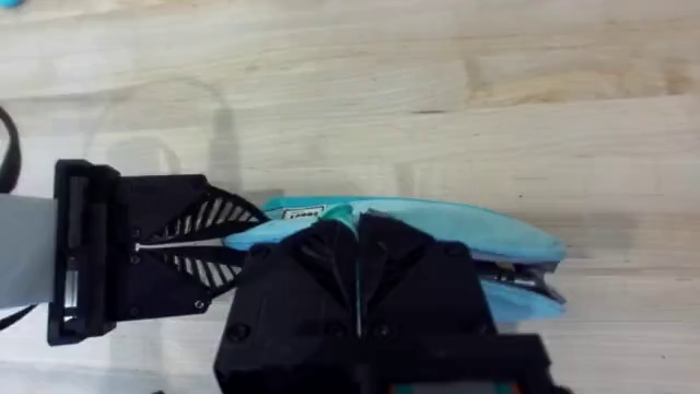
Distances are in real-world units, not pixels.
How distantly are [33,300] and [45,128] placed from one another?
1.019ft

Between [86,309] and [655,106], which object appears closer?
[86,309]

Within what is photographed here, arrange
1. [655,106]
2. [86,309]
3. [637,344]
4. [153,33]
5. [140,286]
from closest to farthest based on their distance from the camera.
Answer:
[86,309] → [140,286] → [637,344] → [655,106] → [153,33]

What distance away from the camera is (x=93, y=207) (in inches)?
9.00

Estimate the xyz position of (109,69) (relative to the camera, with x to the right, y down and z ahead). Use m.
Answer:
(-0.262, -0.130, 0.427)

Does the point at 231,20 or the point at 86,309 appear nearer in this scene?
the point at 86,309

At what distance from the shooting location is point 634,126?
0.31m

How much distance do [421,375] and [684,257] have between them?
11.62 inches

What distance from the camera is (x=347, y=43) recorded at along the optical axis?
0.37 m

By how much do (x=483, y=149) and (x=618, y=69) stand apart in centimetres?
12.2

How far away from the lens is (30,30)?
460 mm

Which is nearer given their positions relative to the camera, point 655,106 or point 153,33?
point 655,106

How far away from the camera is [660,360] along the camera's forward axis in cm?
28.4

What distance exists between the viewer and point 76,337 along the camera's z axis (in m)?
0.21

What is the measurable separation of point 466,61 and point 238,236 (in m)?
0.24

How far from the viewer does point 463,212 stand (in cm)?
25.4

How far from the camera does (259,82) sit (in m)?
0.39

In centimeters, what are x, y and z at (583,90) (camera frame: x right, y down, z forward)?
(18.5, -8.2, 32.2)

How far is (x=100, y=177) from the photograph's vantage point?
235 mm

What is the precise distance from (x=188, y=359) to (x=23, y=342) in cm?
18.3

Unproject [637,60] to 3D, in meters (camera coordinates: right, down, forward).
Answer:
(0.224, -0.104, 0.318)

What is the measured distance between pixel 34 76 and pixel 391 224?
1.611 feet

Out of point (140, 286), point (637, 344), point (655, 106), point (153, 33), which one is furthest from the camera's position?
point (153, 33)
